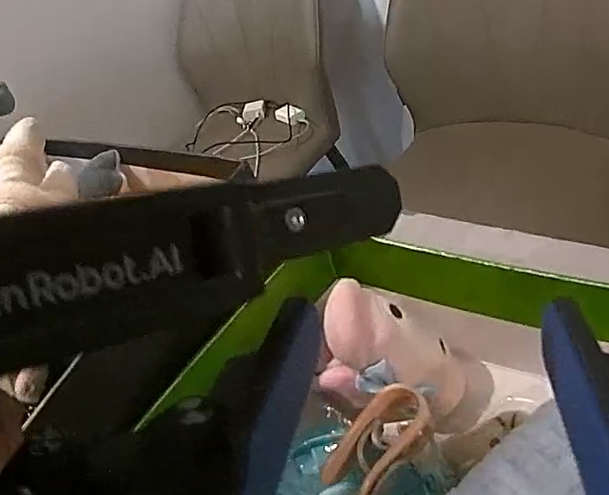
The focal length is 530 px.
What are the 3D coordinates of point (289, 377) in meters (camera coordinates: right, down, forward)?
(-0.004, 0.025, 0.102)

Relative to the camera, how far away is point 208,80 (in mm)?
1237

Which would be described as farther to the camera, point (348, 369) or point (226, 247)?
point (348, 369)

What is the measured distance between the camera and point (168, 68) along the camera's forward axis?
49.04 inches

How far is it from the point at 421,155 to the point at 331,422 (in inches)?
29.94

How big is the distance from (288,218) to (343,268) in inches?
6.10

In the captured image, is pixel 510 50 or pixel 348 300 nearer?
pixel 348 300

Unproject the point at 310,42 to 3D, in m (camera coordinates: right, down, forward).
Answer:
(0.001, -0.394, 0.978)

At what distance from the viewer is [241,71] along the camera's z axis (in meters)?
1.17

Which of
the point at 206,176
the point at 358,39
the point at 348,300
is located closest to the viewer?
the point at 348,300

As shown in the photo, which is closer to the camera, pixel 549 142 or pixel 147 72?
pixel 549 142

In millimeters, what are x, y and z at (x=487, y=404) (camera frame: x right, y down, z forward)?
(77, 72, 218)

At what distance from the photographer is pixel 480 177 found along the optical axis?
0.81 metres

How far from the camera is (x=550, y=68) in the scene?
787 mm

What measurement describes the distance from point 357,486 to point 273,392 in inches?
4.67

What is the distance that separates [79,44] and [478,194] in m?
0.89

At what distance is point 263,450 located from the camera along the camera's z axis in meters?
0.09

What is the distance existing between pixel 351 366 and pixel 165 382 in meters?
0.08

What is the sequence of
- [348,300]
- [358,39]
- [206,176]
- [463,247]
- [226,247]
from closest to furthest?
[226,247] < [348,300] < [206,176] < [463,247] < [358,39]

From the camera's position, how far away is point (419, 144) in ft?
3.10

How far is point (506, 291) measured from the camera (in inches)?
8.12

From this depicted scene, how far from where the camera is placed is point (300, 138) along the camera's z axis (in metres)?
1.06

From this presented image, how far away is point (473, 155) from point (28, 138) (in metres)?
0.77
